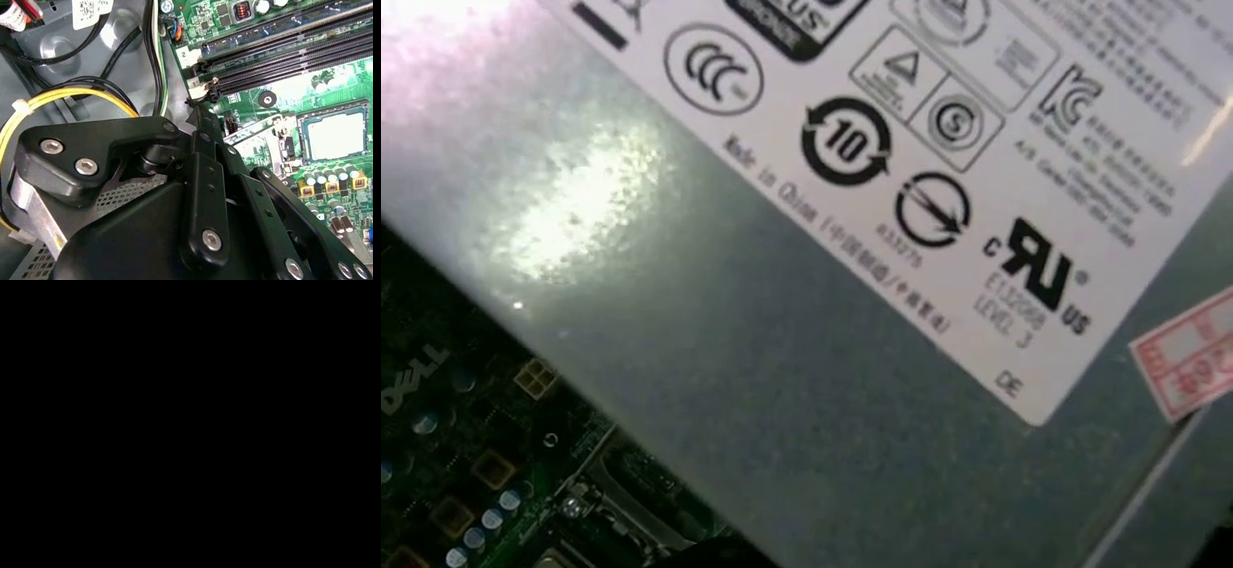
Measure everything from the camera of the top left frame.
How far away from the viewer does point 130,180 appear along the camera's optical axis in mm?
106

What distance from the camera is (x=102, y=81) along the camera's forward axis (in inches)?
4.96

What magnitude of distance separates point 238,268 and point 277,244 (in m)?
0.015

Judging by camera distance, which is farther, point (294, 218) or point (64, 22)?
point (64, 22)

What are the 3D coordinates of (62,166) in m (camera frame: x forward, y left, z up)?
(0.069, 0.035, -0.008)

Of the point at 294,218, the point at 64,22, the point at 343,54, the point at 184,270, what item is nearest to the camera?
the point at 184,270

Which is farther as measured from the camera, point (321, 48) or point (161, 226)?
point (321, 48)

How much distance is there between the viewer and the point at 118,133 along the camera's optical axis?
0.094m

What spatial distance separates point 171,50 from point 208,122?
0.051 meters

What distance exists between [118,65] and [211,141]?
0.093m

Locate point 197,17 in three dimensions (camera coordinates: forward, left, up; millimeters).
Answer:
(140, -6, 71)

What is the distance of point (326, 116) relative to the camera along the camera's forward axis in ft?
0.519

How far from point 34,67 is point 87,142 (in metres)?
0.138

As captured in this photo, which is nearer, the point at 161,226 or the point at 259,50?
the point at 161,226

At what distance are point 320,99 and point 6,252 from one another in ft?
0.676

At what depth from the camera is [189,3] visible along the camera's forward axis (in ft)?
0.447

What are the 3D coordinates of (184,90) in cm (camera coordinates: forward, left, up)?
(17.5, 0.1, 3.5)

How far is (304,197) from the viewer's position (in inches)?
8.03

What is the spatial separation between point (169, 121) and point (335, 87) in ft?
0.357

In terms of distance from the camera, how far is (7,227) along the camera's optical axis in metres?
0.135

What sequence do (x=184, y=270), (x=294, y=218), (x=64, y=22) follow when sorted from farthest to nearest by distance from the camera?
(x=64, y=22) > (x=294, y=218) > (x=184, y=270)

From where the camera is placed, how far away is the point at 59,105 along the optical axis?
0.195 m

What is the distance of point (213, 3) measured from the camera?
0.443 feet
